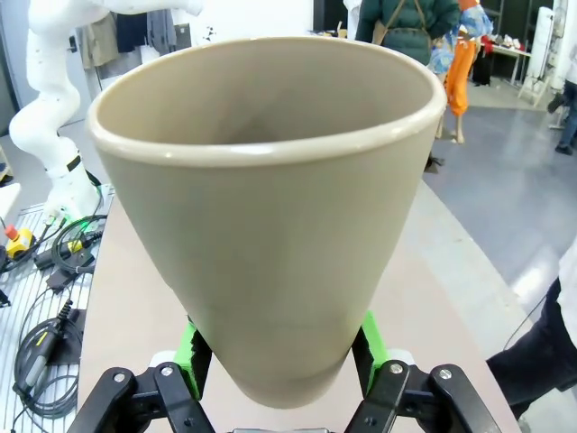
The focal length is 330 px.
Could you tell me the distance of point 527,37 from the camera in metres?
3.699

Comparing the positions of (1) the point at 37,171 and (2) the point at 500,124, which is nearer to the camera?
(1) the point at 37,171

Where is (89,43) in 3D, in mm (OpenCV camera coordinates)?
(-2219, -2045, 2701)

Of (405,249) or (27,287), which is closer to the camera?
(405,249)

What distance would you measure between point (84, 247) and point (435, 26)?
79.43 inches

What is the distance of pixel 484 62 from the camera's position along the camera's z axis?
3.677m

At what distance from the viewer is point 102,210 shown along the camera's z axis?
2.824 feet

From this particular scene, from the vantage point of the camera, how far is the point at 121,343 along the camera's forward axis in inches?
17.04

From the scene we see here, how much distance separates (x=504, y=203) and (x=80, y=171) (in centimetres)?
246.8

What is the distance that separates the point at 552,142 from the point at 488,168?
5.247 ft

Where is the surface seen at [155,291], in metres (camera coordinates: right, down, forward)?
(-0.225, 0.104, 0.506)

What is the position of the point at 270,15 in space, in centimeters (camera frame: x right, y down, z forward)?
(-23.2, -247.1, 322.6)

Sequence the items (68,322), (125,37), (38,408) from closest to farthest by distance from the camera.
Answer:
(38,408)
(68,322)
(125,37)

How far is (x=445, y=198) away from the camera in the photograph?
2055 mm

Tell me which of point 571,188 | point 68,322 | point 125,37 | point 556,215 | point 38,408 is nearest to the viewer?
point 38,408

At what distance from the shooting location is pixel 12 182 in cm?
235.0

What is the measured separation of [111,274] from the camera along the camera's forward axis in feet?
1.740

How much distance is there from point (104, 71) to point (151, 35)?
76.6 centimetres

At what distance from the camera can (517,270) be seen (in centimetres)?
158.2

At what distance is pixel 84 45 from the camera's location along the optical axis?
2.666 meters

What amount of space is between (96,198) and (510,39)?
18.564ft

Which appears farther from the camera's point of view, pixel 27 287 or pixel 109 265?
pixel 27 287

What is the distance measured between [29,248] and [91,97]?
3335 millimetres
